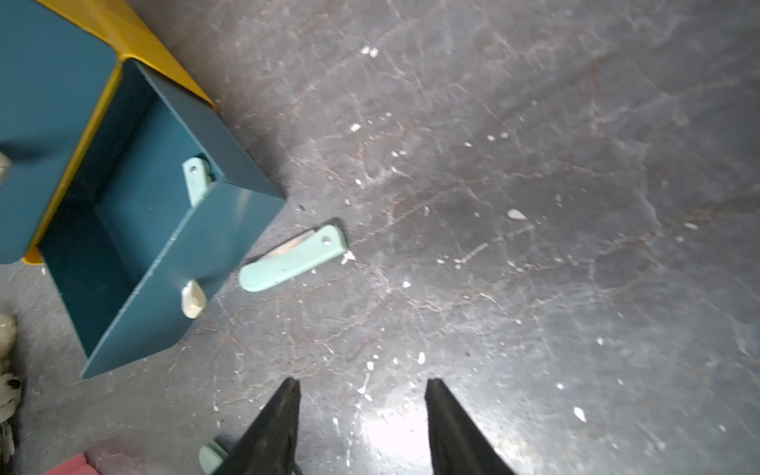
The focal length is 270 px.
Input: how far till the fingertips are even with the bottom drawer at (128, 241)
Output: 18 centimeters from the fingertips.
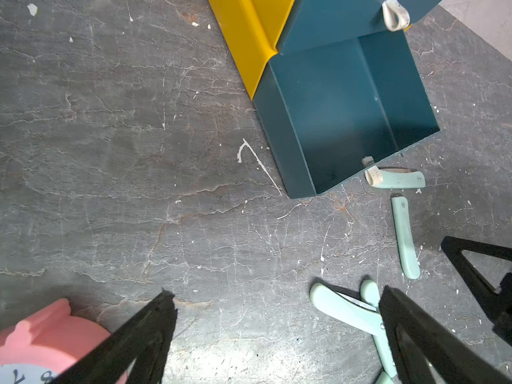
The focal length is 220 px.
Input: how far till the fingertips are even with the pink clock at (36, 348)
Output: 1 centimeter from the fingertips.
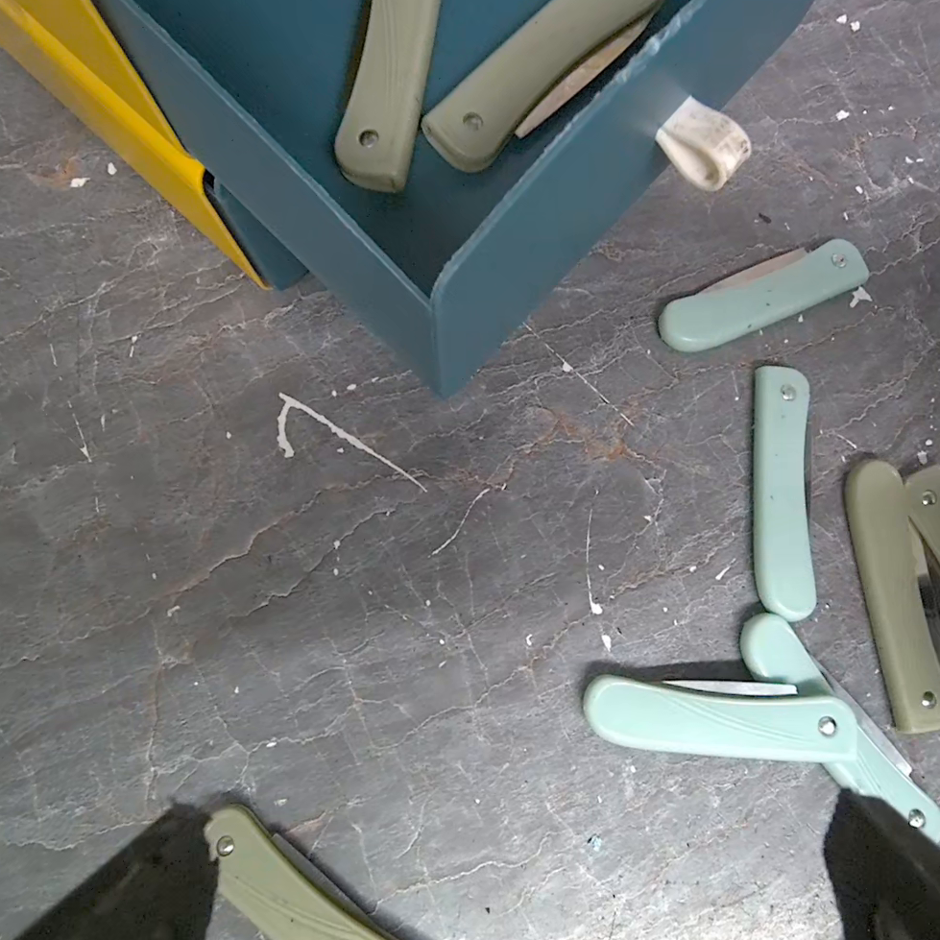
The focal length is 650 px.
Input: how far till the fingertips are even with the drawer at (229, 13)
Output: 18 centimeters from the fingertips.
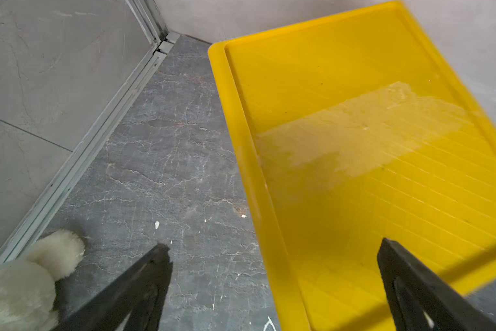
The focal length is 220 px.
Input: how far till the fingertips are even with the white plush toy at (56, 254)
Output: 13 centimeters from the fingertips.
